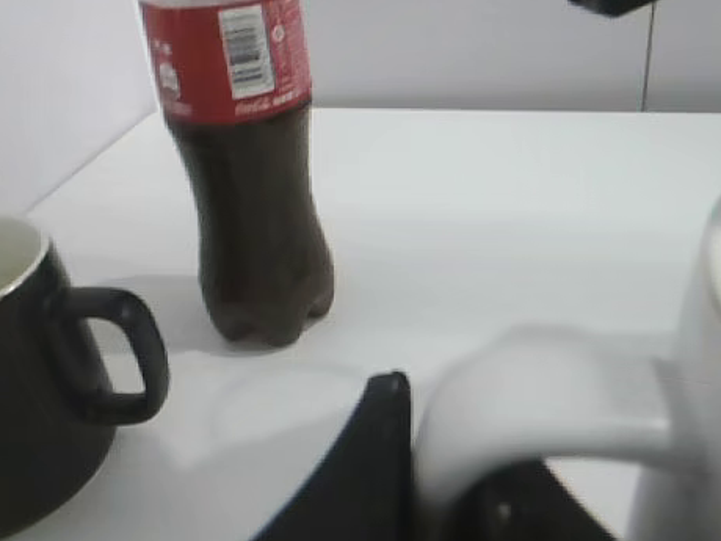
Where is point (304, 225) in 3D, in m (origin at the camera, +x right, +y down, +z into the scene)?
(-0.025, -0.020, 0.343)

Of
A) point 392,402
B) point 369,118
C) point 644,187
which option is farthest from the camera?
point 369,118

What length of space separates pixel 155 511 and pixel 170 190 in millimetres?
263

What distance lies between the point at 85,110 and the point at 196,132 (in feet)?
0.95

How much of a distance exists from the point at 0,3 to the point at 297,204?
0.845ft

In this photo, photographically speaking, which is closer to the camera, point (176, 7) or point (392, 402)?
point (392, 402)

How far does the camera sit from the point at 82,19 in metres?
0.54

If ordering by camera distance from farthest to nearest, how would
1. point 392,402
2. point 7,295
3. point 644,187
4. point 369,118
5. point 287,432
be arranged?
point 369,118 → point 644,187 → point 287,432 → point 7,295 → point 392,402

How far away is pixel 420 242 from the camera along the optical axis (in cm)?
42.5

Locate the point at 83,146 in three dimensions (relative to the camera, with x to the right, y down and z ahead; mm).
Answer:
(-194, -88, 554)

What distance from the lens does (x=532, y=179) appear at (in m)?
0.48

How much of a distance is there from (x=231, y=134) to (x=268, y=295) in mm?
77

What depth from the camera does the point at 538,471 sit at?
89 millimetres

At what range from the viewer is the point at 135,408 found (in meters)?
0.29

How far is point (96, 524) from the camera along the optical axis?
284mm

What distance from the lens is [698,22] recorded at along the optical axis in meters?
0.54

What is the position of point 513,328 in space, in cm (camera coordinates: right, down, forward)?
(7.0, 2.7, 35.4)

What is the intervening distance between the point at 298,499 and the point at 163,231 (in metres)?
0.39

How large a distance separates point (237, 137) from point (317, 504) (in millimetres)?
235

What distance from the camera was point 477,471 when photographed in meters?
0.09

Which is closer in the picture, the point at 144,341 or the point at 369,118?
the point at 144,341

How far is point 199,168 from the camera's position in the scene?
0.32 m
